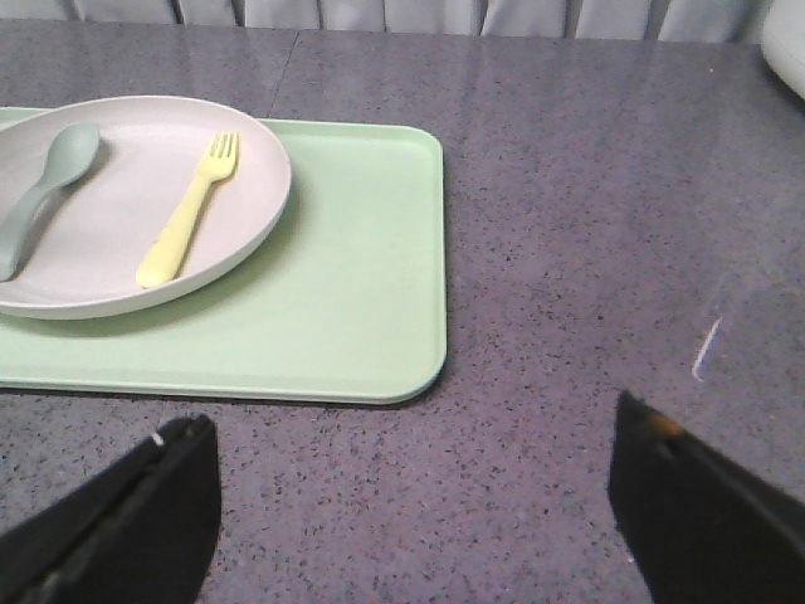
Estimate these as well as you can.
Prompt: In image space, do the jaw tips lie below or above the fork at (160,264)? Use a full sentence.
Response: In the image, the jaw tips are below the fork at (160,264).

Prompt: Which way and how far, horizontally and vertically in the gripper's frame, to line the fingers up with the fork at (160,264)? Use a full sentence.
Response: The gripper should go 5.9 in to the left and 1.9 in down.

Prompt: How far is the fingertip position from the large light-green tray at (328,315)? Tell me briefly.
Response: The gap is 9.6 in.

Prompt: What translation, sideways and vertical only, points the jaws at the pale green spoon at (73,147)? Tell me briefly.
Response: About 9.4 in to the left and 0.3 in up.

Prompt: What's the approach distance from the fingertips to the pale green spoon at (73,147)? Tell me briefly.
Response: Estimated 14.0 in.

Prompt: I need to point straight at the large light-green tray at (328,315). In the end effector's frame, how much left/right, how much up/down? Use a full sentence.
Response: Move the gripper 1.8 in to the left and 2.7 in down.

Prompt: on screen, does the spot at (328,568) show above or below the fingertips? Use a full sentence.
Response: In the picture, the spot at (328,568) is below the fingertips.

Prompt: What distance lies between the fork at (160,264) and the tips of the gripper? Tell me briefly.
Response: The gap is 12.0 in.

